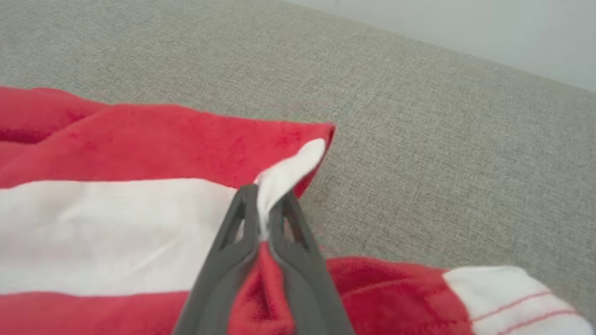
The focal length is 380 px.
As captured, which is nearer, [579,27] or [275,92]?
[275,92]

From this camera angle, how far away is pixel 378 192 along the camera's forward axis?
0.17 m

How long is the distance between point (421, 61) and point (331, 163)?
0.12 m

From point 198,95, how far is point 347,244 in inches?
4.42

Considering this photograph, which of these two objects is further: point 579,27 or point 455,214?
point 579,27

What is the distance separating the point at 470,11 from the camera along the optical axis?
40.0 cm

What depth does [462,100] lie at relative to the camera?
22.9cm

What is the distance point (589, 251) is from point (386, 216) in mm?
86

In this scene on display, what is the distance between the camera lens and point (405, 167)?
0.606 feet

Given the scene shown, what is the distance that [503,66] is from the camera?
0.27 m

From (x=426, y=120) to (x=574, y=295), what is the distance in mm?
103

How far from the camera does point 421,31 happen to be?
1.435ft

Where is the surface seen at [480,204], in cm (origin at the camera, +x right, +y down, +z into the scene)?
(8.1, 1.7, 17.4)

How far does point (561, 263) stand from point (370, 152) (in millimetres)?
91

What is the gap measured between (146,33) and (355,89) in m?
0.14

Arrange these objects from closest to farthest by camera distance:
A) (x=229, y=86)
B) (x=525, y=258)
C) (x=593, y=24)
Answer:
(x=525, y=258), (x=229, y=86), (x=593, y=24)

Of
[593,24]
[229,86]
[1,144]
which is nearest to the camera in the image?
[1,144]

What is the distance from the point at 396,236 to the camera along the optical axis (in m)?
0.16

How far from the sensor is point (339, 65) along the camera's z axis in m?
0.24

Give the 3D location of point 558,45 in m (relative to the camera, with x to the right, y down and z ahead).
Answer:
(0.263, -0.123, 0.385)

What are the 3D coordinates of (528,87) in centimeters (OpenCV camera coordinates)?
(15.1, -5.2, 25.1)

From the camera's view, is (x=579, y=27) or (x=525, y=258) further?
(x=579, y=27)

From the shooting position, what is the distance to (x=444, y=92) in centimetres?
23.3
